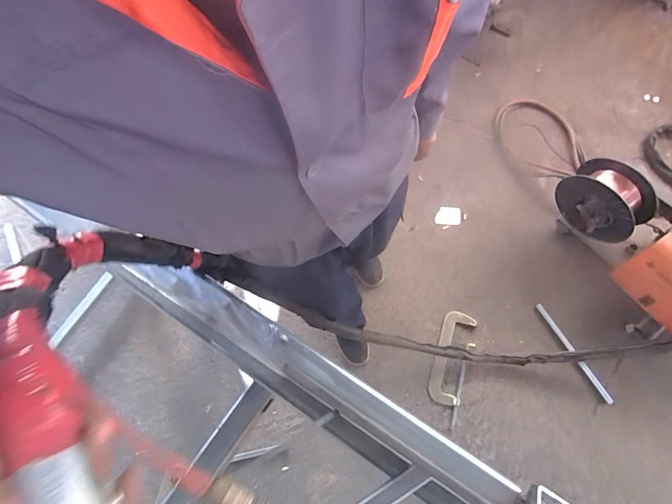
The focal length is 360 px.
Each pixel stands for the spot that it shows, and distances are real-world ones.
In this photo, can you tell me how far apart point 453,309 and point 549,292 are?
370 millimetres

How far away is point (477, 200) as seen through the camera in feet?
4.842

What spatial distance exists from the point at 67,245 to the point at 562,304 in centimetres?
146.2

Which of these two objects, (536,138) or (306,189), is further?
(536,138)

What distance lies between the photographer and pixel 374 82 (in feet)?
0.819

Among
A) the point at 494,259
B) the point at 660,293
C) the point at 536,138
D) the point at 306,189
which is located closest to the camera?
the point at 306,189

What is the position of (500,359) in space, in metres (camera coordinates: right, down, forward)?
(0.573, 0.373, 1.211)

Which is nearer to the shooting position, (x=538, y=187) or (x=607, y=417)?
(x=607, y=417)

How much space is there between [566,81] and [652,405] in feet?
4.642

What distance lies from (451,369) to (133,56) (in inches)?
51.32

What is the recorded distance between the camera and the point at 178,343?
1.415 meters

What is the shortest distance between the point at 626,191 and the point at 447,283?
650 millimetres

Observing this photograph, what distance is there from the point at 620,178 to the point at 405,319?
0.847 metres

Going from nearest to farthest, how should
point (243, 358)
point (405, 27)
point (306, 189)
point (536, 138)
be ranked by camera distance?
point (405, 27), point (306, 189), point (243, 358), point (536, 138)

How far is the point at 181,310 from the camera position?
1.782 ft

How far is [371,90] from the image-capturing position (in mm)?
256

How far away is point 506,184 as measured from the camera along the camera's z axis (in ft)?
4.960

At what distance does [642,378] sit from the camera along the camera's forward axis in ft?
3.794

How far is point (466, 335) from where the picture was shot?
1.299m

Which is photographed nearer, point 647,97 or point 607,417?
point 607,417

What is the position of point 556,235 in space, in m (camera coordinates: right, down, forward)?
(0.876, -0.067, 1.359)

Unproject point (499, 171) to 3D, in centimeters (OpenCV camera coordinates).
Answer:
(72.0, -35.5, 152.2)

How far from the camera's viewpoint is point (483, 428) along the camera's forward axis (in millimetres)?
1235
